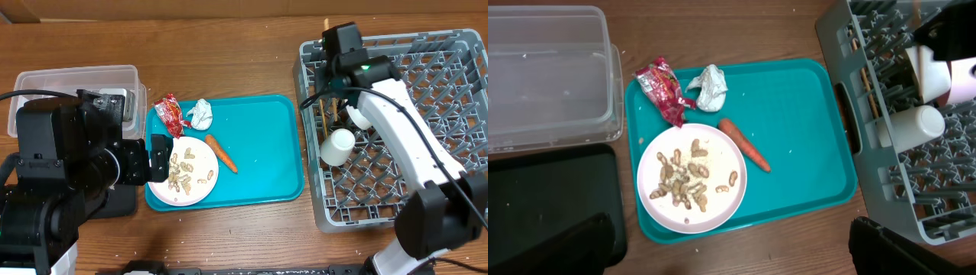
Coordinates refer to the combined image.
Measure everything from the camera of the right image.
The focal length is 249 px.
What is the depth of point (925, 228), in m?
0.456
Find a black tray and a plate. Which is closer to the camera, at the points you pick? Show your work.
Black tray: pixel (550, 200), depth ≈ 39.6 cm
Plate: pixel (715, 153), depth ≈ 45.3 cm
Comparison: 39.6 < 45.3
Closer: black tray
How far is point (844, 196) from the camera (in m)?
0.479
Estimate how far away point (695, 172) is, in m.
0.430
